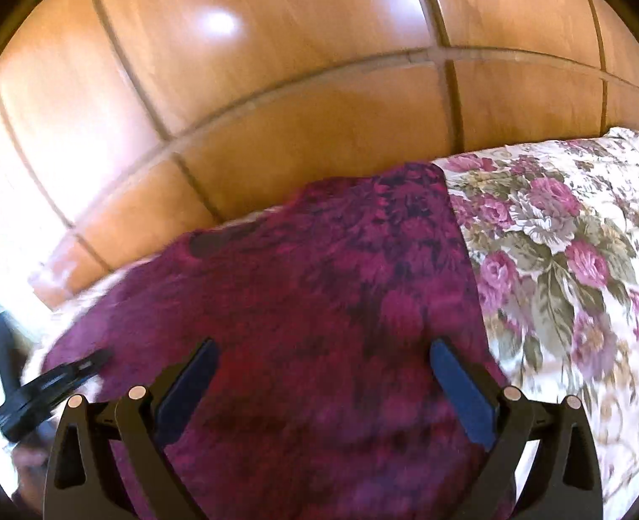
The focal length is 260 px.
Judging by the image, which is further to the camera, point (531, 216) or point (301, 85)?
point (301, 85)

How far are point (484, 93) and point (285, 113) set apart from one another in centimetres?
28.9

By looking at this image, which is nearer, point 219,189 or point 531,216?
point 531,216

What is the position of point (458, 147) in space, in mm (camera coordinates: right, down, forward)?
(210, -172, 321)

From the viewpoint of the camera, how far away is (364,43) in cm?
22.3

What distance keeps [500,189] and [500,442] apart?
264mm

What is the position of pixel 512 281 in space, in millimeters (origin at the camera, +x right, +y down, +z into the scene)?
(152, 17, 159)

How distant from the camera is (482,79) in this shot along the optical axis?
24.0 centimetres

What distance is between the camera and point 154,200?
0.349m

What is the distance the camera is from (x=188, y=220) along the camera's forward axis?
384 mm

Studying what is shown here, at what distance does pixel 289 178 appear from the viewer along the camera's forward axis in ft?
1.165

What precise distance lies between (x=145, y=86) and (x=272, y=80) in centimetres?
17.3

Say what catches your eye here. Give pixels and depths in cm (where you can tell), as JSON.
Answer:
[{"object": "garment", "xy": [323, 279]}, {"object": "bare bedspread", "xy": [554, 258]}, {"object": "wardrobe", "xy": [281, 90], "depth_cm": 26.8}]

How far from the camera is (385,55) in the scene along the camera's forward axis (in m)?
0.236

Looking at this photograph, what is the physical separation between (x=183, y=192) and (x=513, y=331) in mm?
433

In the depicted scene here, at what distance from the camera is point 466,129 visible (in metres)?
0.299

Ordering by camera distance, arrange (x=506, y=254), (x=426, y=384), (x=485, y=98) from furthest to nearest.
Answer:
(x=485, y=98) > (x=506, y=254) > (x=426, y=384)

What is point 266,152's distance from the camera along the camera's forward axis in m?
0.325
